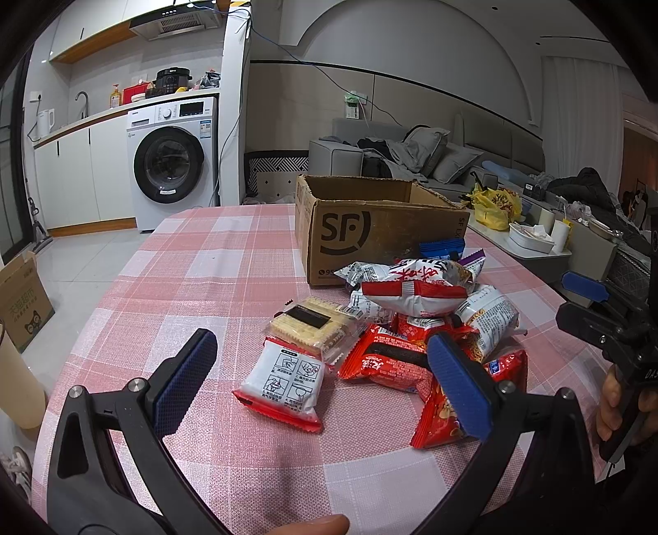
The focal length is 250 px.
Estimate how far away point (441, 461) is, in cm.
14.3
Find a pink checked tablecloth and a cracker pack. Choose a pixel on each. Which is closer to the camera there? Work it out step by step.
Pink checked tablecloth: at (198, 280), depth ~ 36.0 cm
Cracker pack: at (313, 325), depth ~ 24.9 cm
Comparison: 24.9 < 36.0
Answer: cracker pack
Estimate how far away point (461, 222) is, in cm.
33.6
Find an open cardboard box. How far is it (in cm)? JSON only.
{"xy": [370, 231], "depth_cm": 32.2}
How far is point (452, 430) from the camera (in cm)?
14.5
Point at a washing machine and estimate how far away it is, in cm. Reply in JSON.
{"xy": [173, 161], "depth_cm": 169.1}
